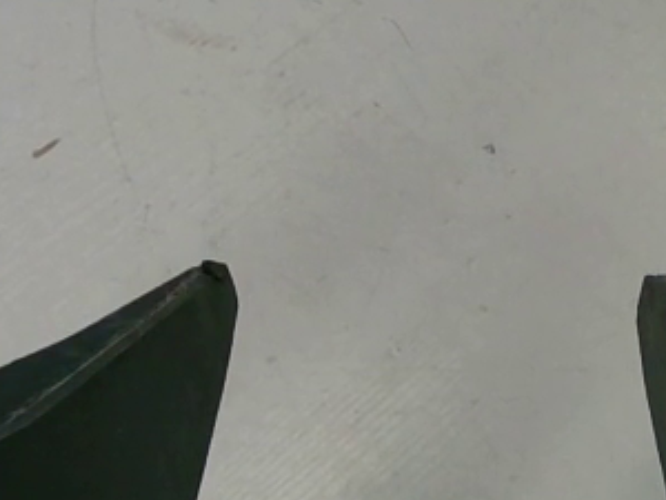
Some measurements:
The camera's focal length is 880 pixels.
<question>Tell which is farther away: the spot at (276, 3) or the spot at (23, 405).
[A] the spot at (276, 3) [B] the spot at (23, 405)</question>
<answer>A</answer>
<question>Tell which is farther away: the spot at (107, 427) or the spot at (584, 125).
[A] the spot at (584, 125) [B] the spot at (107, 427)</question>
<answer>A</answer>
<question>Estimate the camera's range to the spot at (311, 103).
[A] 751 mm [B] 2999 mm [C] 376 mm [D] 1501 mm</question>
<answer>C</answer>
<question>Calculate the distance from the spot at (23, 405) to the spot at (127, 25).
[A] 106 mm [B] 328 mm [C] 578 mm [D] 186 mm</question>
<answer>B</answer>
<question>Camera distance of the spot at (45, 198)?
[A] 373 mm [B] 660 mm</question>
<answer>A</answer>
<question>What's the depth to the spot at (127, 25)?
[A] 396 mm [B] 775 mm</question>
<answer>A</answer>
